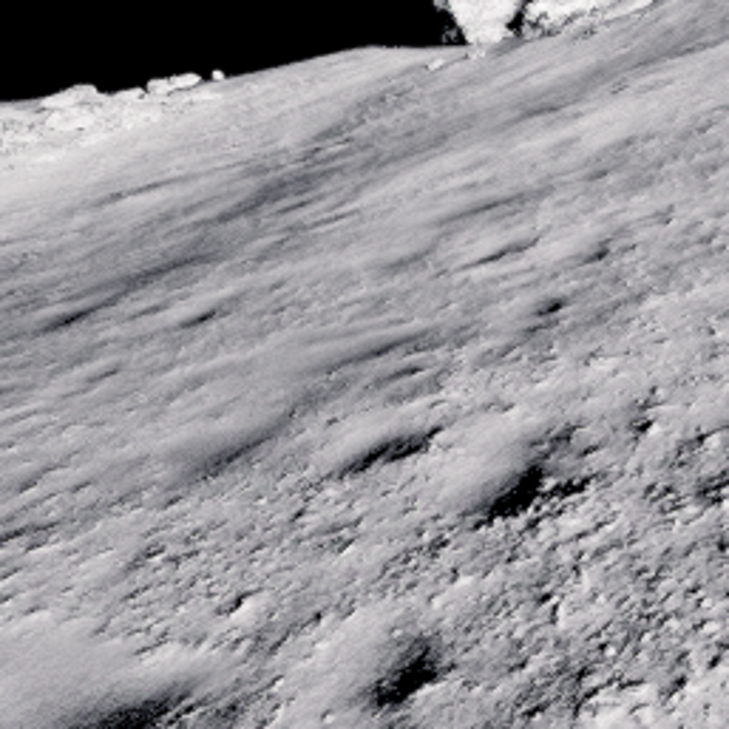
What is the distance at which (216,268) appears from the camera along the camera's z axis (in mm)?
11697

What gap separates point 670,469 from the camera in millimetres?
4359

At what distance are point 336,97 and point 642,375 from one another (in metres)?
18.6

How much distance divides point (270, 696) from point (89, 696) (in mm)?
862

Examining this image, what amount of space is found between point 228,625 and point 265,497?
3.83 ft

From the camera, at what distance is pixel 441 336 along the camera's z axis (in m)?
7.13

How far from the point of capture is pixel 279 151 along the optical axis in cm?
1920

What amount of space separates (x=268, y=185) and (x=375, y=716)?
13537 mm

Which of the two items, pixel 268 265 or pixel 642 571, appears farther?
pixel 268 265

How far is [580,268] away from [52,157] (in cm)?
1870

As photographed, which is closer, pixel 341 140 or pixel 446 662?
pixel 446 662

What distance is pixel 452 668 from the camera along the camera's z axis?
3.46 metres

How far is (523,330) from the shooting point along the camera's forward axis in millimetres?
6730

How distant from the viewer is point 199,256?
12.6 m

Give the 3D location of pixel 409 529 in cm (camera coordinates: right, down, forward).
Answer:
(24, 83, 451)

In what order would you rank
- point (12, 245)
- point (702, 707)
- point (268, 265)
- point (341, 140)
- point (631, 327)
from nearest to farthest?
point (702, 707)
point (631, 327)
point (268, 265)
point (12, 245)
point (341, 140)

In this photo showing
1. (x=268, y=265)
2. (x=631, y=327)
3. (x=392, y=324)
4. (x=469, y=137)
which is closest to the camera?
(x=631, y=327)

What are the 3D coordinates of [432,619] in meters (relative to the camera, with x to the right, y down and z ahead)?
(0.30, 1.09, 3.78)

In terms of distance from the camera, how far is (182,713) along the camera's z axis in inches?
145

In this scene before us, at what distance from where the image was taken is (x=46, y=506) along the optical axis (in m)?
6.04

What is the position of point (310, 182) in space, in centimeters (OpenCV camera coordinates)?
(-76, -287, 1532)

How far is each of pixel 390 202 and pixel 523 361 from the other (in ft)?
22.4

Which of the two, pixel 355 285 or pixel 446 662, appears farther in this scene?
pixel 355 285
